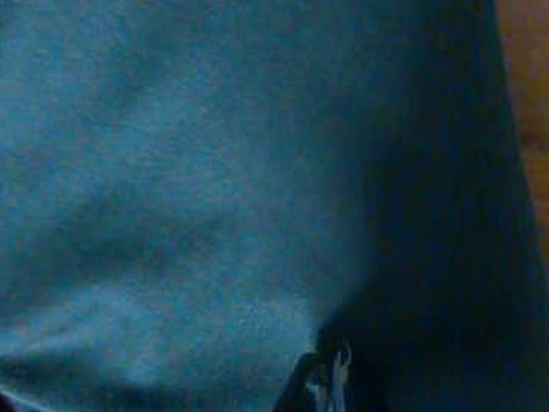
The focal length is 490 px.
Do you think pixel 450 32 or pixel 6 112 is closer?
pixel 450 32

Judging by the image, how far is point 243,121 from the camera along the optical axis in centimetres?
9.5

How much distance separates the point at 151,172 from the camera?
10.6cm

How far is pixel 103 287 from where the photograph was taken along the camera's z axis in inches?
4.64

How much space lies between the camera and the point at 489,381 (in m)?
0.088

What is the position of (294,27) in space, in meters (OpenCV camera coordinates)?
(0.004, -0.031, 0.087)

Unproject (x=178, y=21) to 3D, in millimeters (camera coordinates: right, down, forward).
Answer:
(-18, -35, 95)

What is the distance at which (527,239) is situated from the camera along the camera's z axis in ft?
0.266

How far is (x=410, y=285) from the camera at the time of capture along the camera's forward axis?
90 mm

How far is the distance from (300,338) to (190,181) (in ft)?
0.129

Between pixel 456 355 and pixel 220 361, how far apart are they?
0.167ft

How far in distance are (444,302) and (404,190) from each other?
0.022m

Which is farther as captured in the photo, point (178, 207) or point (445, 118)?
point (178, 207)

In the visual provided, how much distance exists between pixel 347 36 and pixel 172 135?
0.133 ft

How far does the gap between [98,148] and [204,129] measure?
0.027 meters

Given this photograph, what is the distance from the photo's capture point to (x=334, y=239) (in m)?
0.094

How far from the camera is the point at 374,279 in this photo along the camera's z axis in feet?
0.304

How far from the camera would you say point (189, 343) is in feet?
0.371

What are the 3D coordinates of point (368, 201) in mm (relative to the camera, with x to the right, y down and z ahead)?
(18, -1, 90)

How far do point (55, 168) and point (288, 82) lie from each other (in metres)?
0.061
